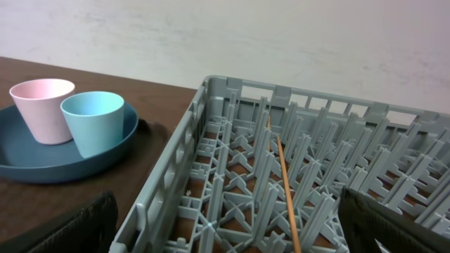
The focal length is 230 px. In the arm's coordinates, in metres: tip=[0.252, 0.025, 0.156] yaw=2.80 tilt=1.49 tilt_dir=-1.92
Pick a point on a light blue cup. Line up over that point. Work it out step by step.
Light blue cup: pixel (88, 120)
Spot straight below the gripper: below the image
Error right in the image ≈ -0.160 m
Error up in the image ≈ 0.179 m
Image right, in the arm's axes = (cos(yaw), sin(yaw)) = (cos(2.80), sin(2.80)) = (-0.942, 0.335)
Image up, in the arm's axes = (-sin(yaw), cos(yaw)) = (-0.335, -0.942)
Move = error right × image right + error up × image up = -0.160 × (-0.942, 0.335) + 0.179 × (-0.335, -0.942) = (0.091, -0.222) m
Goal = tip + move = (0.252, 0.025) + (0.091, -0.222) = (0.343, -0.197) m
Distance to move = √(0.091² + (-0.222)²) = 0.240 m
Lined up before moving (within 0.02 m)? 0.240 ≥ 0.02, so no
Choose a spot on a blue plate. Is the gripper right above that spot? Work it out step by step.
Blue plate: pixel (58, 171)
Spot straight below the gripper: below the image
Error right in the image ≈ -0.178 m
Error up in the image ≈ 0.134 m
Image right, in the arm's axes = (cos(yaw), sin(yaw)) = (cos(2.80), sin(2.80)) = (-0.942, 0.335)
Image up, in the arm's axes = (-sin(yaw), cos(yaw)) = (-0.335, -0.942)
Move = error right × image right + error up × image up = -0.178 × (-0.942, 0.335) + 0.134 × (-0.335, -0.942) = (0.123, -0.186) m
Goal = tip + move = (0.252, 0.025) + (0.123, -0.186) = (0.375, -0.161) m
Distance to move = √(0.123² + (-0.186)²) = 0.223 m
Lined up (within 0.02 m)? 0.223 ≥ 0.02, so no
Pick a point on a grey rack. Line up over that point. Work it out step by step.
Grey rack: pixel (382, 157)
Spot straight below the gripper: below the image
Error right in the image ≈ 0.231 m
Error up in the image ≈ 0.189 m
Image right, in the arm's axes = (cos(yaw), sin(yaw)) = (cos(2.80), sin(2.80)) = (-0.942, 0.335)
Image up, in the arm's axes = (-sin(yaw), cos(yaw)) = (-0.335, -0.942)
Move = error right × image right + error up × image up = 0.231 × (-0.942, 0.335) + 0.189 × (-0.335, -0.942) = (-0.281, -0.101) m
Goal = tip + move = (0.252, 0.025) + (-0.281, -0.101) = (-0.029, -0.076) m
Distance to move = √((-0.281)² + (-0.101)²) = 0.299 m
Lined up before moving (within 0.02 m)? 0.299 ≥ 0.02, so no
